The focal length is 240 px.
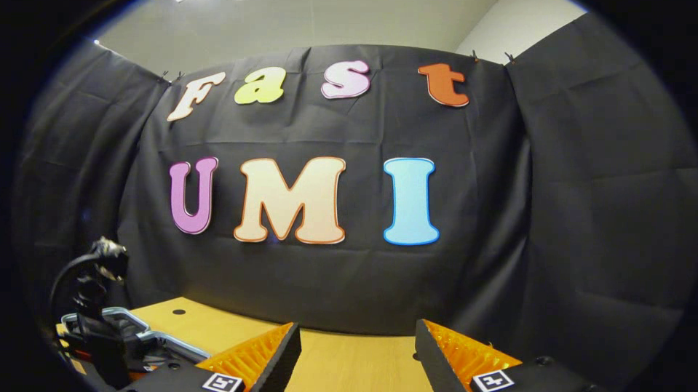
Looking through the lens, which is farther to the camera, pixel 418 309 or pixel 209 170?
pixel 209 170

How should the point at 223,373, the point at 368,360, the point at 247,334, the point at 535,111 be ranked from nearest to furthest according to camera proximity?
the point at 223,373
the point at 368,360
the point at 247,334
the point at 535,111

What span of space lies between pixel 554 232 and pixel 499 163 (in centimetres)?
35.7

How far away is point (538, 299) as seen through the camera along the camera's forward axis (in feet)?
1.855

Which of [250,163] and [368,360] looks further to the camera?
[250,163]

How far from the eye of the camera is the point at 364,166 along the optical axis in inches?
31.47

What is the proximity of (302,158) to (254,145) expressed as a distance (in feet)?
0.682

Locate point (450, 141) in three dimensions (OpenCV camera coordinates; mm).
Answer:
(368, -238, 788)

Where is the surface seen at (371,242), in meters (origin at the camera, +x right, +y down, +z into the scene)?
(0.072, 0.169, 0.733)

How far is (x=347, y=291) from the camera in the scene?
27.63 inches

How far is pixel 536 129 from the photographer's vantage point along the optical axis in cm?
68.7

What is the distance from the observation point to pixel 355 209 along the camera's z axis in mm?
765

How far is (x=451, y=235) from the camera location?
70.8 centimetres

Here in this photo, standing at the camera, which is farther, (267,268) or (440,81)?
(440,81)

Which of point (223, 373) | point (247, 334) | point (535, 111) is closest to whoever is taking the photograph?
point (223, 373)

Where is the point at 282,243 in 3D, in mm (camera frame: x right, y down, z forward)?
(-226, 175, 744)

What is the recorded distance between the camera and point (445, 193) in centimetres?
74.6

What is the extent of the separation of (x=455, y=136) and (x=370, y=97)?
1.207 ft

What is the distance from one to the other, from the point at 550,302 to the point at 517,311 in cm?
18.4

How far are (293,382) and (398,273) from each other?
49.5 cm

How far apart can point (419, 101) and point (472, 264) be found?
0.730 metres

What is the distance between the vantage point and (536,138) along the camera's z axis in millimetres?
685

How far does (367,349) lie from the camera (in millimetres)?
560
